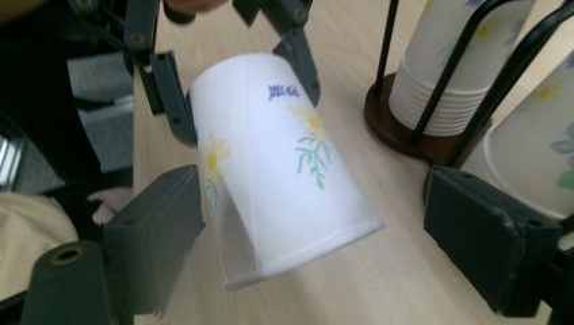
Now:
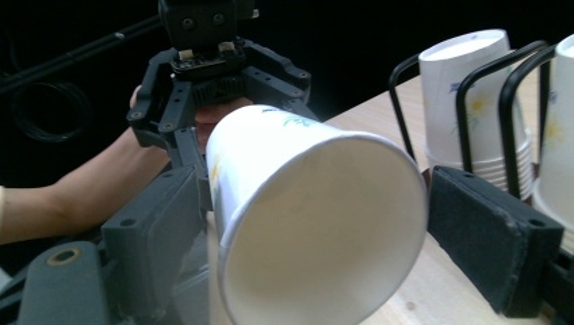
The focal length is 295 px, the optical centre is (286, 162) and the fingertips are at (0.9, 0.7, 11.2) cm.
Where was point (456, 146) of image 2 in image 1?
[438, 68]
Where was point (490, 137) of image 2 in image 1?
[478, 70]
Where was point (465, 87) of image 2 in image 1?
[488, 8]
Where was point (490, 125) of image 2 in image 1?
[485, 57]
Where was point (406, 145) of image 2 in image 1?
[383, 48]
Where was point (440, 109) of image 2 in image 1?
[444, 21]
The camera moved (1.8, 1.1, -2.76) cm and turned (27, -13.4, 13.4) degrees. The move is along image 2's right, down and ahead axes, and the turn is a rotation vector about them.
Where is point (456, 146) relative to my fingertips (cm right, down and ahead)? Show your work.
In image 1: (438, 68)
Lens distortion: small
With the camera's turn undone = (438, 68) rotated by (-27, 13.4, -13.4) degrees = (511, 163)
Parallax in x = 511 - 456 = 55 px
Pixels from centre = 511 - 286 = 225 px
Depth = (focal length · move right - pixels from centre · move ahead) / parallax = (295 · 1.8 - 225 · (-2.76)) / 55 = (531 - (-621)) / 55 = 1152 / 55 = 20.9 cm
Right of the camera ≈ 12.2 cm
Down from the camera ≈ -1.1 cm
From the fingertips = (right, down, depth) - fingertips = (12.2, -1.1, 20.9) - (0.9, 0.7, 11.2) = (11.3, -1.8, 9.7) cm
Between the fingers? no
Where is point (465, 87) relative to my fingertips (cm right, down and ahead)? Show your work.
In image 1: (488, 8)
Lens distortion: small
With the camera's turn undone = (488, 8) rotated by (-27, 13.4, -13.4) degrees = (533, 97)
Parallax in x = 533 - 465 = 68 px
Pixels from centre = 533 - 286 = 247 px
Depth = (focal length · move right - pixels from centre · move ahead) / parallax = (295 · 1.8 - 247 · (-2.76)) / 68 = (531 - (-681.72)) / 68 = 1212.72 / 68 = 17.8 cm
Right of the camera = (x - centre x) · depth / focal length = (465 - 286) · 17.8 / 295 = 10.8 cm
Down from the camera = (y - centre y) · depth / focal length = (87 - 162) · 17.8 / 295 = -4.5 cm
From the fingertips = (right, down, depth) - fingertips = (10.8, -4.5, 17.8) - (0.9, 0.7, 11.2) = (9.9, -5.2, 6.6) cm
Between the fingers? no
